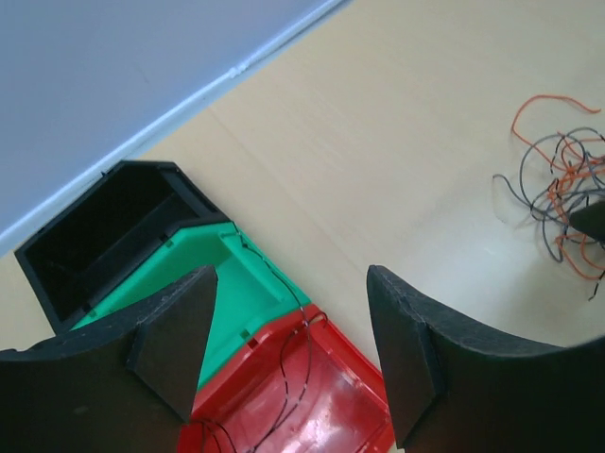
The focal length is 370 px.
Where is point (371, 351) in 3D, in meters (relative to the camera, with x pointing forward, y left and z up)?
(0.335, -0.061, -0.109)

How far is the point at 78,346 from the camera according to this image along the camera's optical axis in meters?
0.071

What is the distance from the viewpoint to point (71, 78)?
0.416 metres

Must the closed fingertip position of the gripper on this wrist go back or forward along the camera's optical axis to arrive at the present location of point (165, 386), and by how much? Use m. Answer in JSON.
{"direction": "back", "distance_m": 0.054}

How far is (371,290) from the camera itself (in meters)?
0.143

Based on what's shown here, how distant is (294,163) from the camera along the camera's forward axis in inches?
17.12

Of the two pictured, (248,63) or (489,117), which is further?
(248,63)

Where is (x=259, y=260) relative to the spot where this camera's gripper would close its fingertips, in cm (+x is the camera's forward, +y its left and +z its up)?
(20.3, 3.8, -1.1)

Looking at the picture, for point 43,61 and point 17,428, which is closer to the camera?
point 17,428

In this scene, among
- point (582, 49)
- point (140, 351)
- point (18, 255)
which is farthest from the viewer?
point (582, 49)

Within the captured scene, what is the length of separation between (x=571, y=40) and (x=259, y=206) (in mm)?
412

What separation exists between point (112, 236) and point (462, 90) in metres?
0.441

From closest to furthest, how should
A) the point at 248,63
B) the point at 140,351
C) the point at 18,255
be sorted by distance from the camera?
1. the point at 140,351
2. the point at 18,255
3. the point at 248,63

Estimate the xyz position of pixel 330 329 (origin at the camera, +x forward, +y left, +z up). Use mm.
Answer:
(315, -21, -84)

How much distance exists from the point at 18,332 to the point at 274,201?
0.329m

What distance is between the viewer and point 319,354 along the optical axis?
34.3 cm

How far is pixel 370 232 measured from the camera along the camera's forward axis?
15.03 inches

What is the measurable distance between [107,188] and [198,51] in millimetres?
225

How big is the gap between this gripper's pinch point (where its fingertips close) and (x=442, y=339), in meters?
0.083

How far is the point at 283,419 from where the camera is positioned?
1.070 ft

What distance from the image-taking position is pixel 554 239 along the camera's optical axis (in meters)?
0.342

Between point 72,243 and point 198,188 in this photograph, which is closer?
point 72,243

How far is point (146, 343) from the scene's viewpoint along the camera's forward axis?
0.084 metres

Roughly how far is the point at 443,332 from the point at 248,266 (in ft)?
0.916

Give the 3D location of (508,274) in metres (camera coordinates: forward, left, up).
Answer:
(0.338, -0.187, -0.039)

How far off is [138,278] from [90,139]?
0.257 meters

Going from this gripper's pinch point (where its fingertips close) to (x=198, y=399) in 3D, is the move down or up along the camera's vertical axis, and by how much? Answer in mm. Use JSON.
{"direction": "down", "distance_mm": 109}
